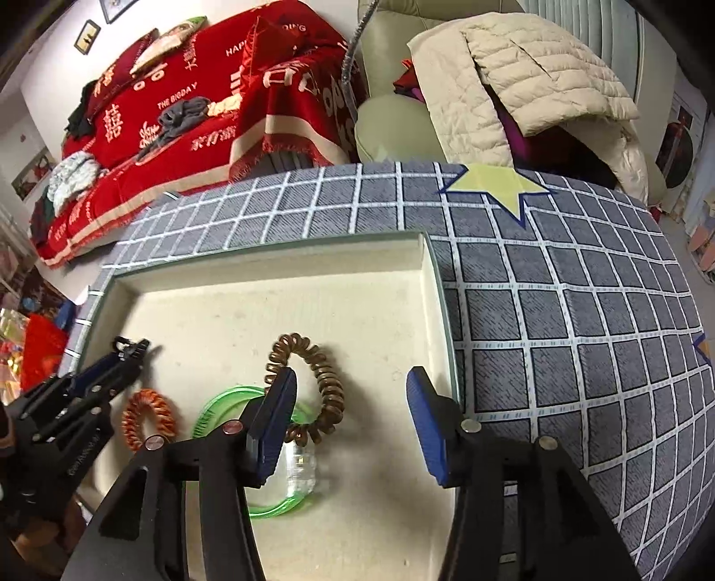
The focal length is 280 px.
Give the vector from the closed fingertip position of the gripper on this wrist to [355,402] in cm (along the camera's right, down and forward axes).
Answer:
(0.2, 1.6, 1.3)

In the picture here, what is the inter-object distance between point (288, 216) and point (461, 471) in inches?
9.16

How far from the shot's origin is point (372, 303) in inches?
6.81

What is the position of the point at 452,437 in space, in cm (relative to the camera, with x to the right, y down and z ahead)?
(3.0, 3.9, 7.1)

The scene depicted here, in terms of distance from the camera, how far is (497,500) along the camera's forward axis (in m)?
0.046

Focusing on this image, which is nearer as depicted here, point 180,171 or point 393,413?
point 393,413

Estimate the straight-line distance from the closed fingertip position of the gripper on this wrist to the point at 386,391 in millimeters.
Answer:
25

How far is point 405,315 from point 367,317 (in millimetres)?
23

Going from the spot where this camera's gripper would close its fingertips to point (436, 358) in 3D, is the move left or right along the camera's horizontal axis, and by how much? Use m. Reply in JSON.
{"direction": "right", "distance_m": 0.045}

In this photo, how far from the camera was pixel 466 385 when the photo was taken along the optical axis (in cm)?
13.8

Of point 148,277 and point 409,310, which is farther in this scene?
point 148,277

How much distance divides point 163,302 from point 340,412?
0.189 metres

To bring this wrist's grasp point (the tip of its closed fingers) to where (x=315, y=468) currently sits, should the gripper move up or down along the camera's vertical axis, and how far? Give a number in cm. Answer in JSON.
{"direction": "down", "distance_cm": 4.8}

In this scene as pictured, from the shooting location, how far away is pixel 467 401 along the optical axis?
133mm

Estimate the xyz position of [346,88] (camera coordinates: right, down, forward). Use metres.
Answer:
(-0.007, -0.523, 0.513)

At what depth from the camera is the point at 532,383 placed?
5.11 inches

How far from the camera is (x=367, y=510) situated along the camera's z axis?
4.32 inches

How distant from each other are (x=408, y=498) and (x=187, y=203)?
38.0cm

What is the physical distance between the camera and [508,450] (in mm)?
66

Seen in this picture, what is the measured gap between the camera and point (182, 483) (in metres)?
0.060

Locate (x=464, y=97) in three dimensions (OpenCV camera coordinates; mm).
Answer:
(204, -369, 351)

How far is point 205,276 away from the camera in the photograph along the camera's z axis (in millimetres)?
194

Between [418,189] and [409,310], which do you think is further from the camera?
[418,189]

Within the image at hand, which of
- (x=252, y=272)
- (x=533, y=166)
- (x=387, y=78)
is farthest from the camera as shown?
(x=387, y=78)

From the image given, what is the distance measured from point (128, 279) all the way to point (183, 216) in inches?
4.64

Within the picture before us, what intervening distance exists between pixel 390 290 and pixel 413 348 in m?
0.042

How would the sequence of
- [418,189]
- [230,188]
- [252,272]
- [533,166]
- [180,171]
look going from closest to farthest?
[252,272]
[418,189]
[230,188]
[533,166]
[180,171]
